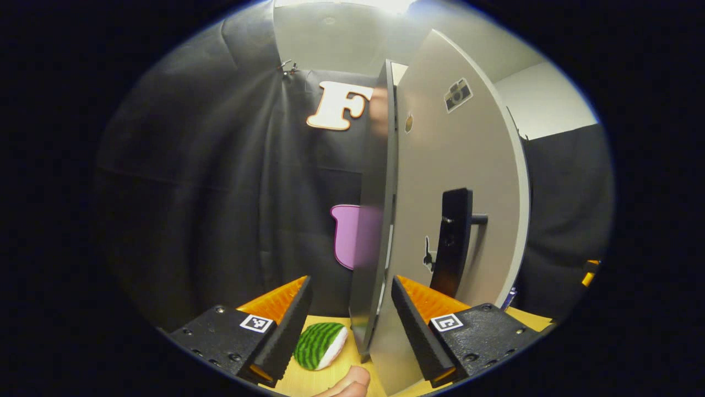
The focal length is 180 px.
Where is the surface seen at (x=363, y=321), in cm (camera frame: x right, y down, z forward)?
(2.8, 32.6, 33.0)

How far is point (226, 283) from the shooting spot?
14.28 inches

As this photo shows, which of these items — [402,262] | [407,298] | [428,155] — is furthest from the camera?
[402,262]

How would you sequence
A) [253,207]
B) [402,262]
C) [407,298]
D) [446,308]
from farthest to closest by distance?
1. [253,207]
2. [402,262]
3. [407,298]
4. [446,308]

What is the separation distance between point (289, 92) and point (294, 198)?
1.873 feet

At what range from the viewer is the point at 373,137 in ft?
1.562

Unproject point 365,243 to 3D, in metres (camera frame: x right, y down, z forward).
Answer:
(0.034, 0.124, 0.443)

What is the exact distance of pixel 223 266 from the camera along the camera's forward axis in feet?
1.210

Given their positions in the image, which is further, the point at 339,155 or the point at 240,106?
the point at 339,155

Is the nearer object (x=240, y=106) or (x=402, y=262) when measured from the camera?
(x=402, y=262)

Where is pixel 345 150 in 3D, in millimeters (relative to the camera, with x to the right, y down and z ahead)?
(-25, -227, 656)

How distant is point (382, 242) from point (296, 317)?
0.770 ft

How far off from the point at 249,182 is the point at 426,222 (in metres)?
0.528

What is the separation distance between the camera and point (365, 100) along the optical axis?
664mm

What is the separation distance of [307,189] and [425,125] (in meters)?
0.512

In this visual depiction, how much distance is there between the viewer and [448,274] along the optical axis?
0.110 m

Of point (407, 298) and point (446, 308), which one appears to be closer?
point (446, 308)

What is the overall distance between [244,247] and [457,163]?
1.918 feet

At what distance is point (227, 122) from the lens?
34.6 cm

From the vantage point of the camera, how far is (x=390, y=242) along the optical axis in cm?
30.8

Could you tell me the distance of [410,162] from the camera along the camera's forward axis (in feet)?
0.915

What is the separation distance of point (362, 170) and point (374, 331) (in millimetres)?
589

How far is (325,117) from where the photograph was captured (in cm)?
64.2
